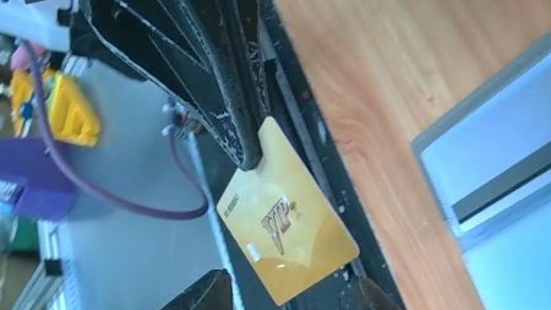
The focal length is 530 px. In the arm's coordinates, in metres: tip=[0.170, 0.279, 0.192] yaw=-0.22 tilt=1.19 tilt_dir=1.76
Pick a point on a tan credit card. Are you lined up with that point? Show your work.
Tan credit card: pixel (298, 245)
Spot straight below the gripper: (534, 289)
Error right in the image ≈ -0.020 m
Error up in the image ≈ 0.014 m
Image right, in the arm's axes = (cos(yaw), sin(yaw)) = (cos(-0.22), sin(-0.22)) = (0.976, -0.218)
Image up, in the arm's axes = (-sin(yaw), cos(yaw)) = (0.218, 0.976)
Move = error right * image right + error up * image up = -0.020 * (0.976, -0.218) + 0.014 * (0.218, 0.976) = (-0.016, 0.018) m
New position = tip + move = (0.170, 0.279) + (-0.016, 0.018) = (0.154, 0.297) m
Length of the move = sqrt((-0.016)^2 + 0.018^2) = 0.024 m
Lined up (within 0.02 m)? 0.024 >= 0.02, so no
